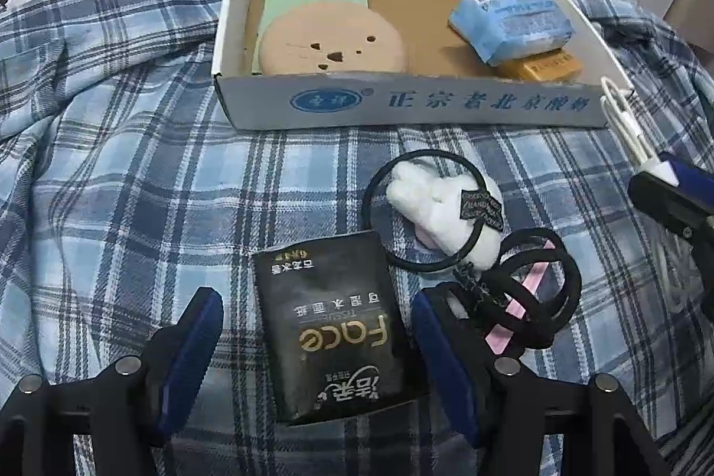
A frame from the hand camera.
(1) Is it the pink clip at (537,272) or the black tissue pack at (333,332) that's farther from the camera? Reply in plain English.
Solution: It's the pink clip.
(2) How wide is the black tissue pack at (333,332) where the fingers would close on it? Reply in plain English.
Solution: Approximately 4.6 centimeters.
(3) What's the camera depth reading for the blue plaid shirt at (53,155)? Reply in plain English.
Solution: It's roughly 17.0 centimeters from the lens.
